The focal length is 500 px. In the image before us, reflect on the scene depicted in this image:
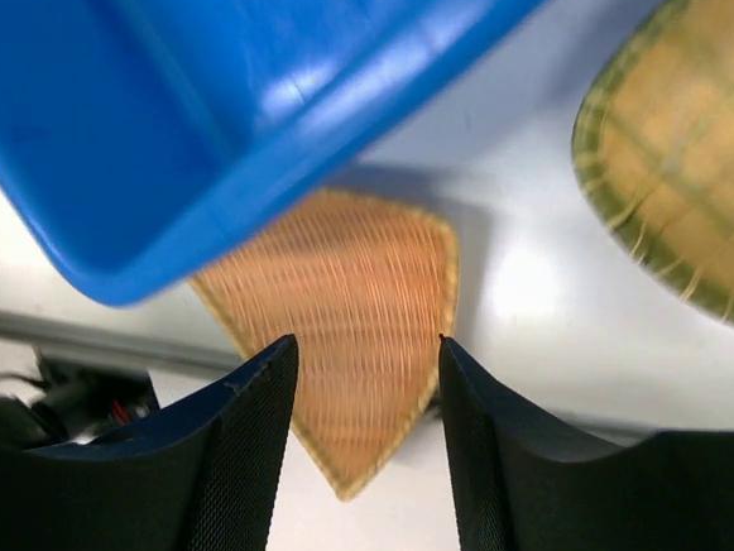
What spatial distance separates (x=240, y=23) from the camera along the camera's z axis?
0.340 metres

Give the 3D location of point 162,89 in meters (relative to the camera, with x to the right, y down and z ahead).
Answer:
(-0.151, -0.138, 0.372)

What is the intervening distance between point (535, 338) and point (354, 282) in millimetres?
134

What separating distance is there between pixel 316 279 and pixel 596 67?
0.233m

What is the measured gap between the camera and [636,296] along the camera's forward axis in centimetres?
28.9

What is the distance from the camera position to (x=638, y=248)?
0.249 m

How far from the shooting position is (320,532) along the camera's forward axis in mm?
495

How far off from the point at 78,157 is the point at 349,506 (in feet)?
1.190

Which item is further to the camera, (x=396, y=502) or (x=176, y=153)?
(x=396, y=502)

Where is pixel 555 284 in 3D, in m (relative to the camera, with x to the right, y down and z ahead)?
(0.119, 0.006, 0.309)

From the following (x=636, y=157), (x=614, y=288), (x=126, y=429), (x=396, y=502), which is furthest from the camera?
(x=396, y=502)

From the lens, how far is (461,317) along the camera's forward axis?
34.7cm

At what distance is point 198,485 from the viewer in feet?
0.242

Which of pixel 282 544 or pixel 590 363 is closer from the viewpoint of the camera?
pixel 590 363

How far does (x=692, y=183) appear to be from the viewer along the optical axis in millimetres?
247

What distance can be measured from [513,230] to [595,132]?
8.3 centimetres

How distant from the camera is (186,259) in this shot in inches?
9.34

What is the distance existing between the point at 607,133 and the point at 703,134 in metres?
0.048

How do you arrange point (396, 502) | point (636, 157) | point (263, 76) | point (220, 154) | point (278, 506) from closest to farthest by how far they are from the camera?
point (636, 157) < point (263, 76) < point (220, 154) < point (396, 502) < point (278, 506)

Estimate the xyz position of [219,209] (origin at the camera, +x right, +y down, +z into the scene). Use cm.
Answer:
(-6.3, -2.8, 21.6)

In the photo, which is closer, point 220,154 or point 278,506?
point 220,154

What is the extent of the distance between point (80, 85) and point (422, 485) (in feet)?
1.270

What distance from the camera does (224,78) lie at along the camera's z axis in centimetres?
35.9
